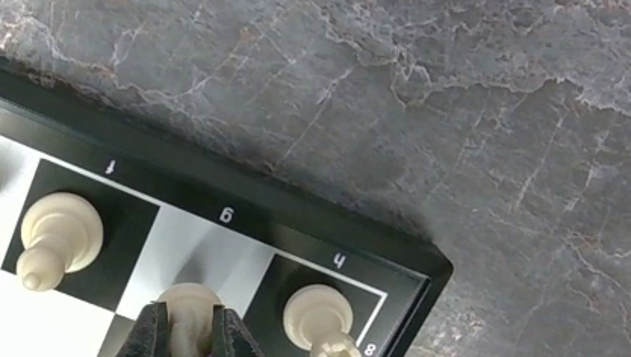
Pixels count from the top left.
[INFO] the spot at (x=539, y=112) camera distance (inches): 7.5
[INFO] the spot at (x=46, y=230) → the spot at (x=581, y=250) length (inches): 5.9
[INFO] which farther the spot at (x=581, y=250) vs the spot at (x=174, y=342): spot at (x=581, y=250)
